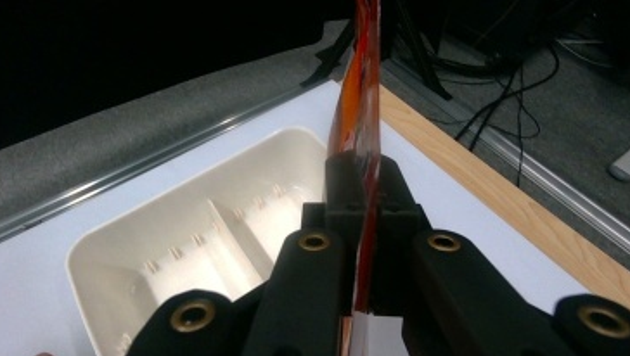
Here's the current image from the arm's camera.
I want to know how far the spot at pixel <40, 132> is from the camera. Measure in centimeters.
Approximately 116.4 cm.
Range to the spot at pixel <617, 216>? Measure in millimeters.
Maybe 1106 mm.
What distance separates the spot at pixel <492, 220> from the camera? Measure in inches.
The depth is 16.3 in.
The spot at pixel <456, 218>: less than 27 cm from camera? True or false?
False
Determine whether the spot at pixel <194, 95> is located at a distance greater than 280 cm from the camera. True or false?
False
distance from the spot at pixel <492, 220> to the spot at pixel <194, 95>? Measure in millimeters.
The distance is about 1321 mm.
